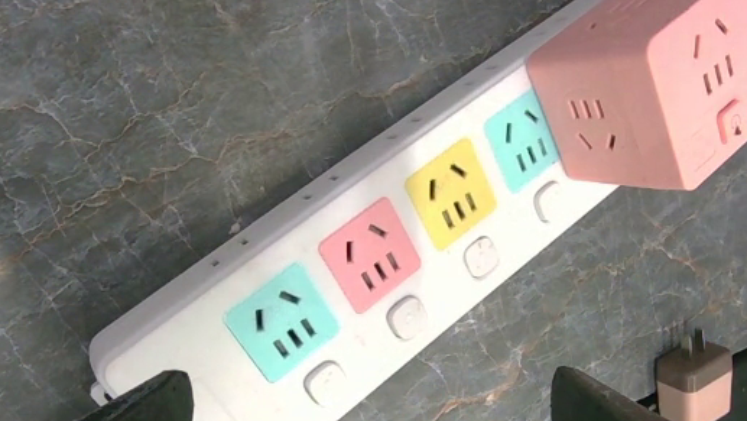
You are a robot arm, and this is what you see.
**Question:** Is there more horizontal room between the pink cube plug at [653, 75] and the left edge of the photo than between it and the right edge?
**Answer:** Yes.

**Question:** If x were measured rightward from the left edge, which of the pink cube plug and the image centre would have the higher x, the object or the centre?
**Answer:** The object.

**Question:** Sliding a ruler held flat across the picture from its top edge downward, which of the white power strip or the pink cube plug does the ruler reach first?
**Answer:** The pink cube plug.

